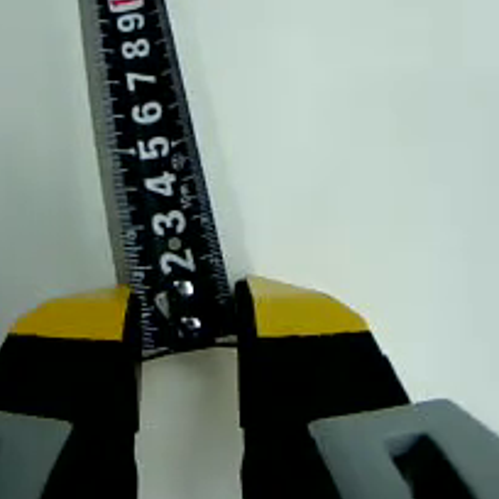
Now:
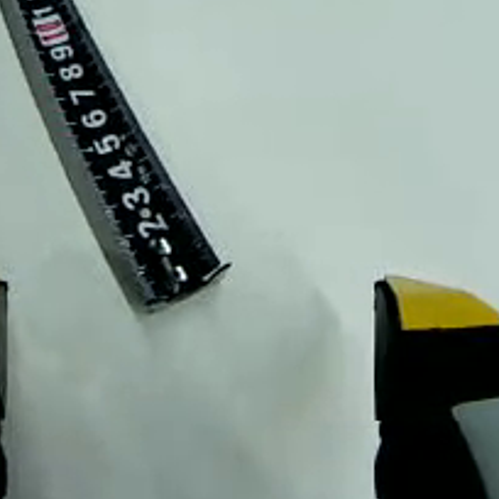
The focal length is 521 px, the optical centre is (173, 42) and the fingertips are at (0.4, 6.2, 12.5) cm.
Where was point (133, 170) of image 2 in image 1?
[174, 187]
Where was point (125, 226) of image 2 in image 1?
[146, 255]
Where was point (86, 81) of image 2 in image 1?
[150, 64]
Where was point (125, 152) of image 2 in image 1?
[172, 163]
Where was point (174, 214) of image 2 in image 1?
[206, 255]
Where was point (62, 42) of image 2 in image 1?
[134, 9]
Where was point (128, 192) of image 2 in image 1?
[162, 213]
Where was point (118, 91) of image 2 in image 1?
[180, 84]
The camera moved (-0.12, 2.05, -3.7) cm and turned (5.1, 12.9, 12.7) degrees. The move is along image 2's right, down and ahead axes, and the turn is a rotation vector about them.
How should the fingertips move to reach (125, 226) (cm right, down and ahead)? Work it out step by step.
Match in image 1: (146, 255)
Lens distortion: too large to triangulate
Depth by eye ≈ 13.9 cm
Right of the camera ≈ -1.3 cm
Down from the camera ≈ 5.1 cm
Offset = (right, down, depth) - fingertips = (-1.3, 5.1, 13.9) - (0.4, 6.2, 12.5) = (-1.7, -1.1, 1.4) cm
Would closing now pinch that exact spot? maybe
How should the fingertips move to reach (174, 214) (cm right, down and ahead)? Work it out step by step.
Match in image 1: (206, 255)
Lens distortion: too large to triangulate
Depth by eye ≈ 14.1 cm
Right of the camera = (x - centre x) × depth / focal length = (174 - 173) × 14.1 / 521 = 0.0 cm
Down from the camera = (y - centre y) × depth / focal length = (214 - 42) × 14.1 / 521 = 4.7 cm
Offset = (right, down, depth) - fingertips = (0.0, 4.7, 14.1) - (0.4, 6.2, 12.5) = (-0.4, -1.5, 1.6) cm
Would closing now pinch that exact spot? no
